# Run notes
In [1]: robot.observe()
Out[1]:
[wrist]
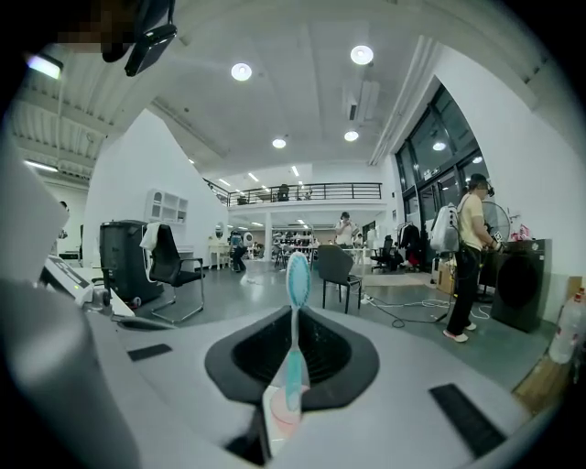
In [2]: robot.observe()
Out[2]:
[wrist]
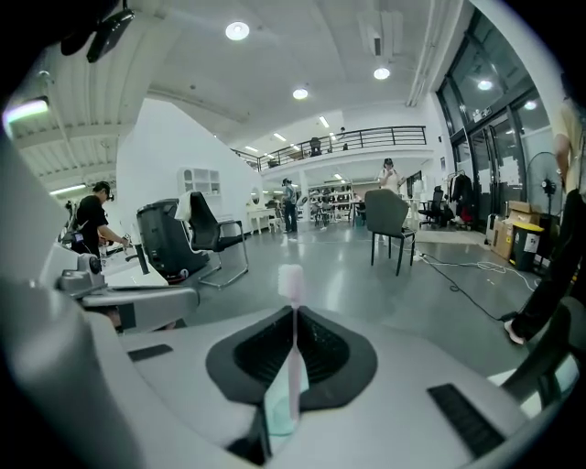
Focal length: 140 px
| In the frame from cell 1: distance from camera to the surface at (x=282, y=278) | 324 cm. |
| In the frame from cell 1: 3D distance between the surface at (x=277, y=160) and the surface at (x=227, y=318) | 757 cm. |
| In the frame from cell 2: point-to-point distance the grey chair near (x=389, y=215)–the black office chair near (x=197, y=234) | 194 cm. |
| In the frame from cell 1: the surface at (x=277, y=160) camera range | 687 cm. |
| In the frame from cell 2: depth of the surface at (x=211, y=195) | 294 cm. |
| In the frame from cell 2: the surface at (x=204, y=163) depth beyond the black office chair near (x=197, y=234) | 140 cm. |
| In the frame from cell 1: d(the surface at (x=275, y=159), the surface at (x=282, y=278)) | 641 cm. |
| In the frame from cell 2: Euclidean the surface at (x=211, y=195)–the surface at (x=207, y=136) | 164 cm. |
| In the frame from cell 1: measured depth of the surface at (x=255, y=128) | 495 cm. |
